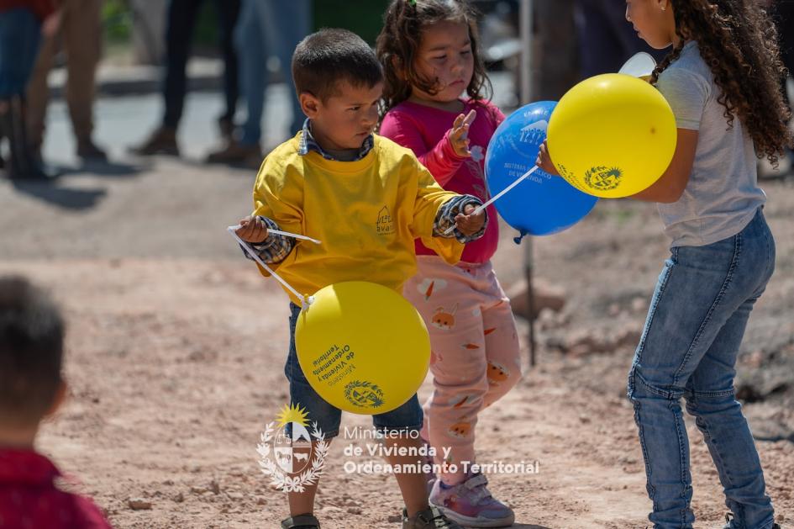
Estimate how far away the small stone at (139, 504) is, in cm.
766.0
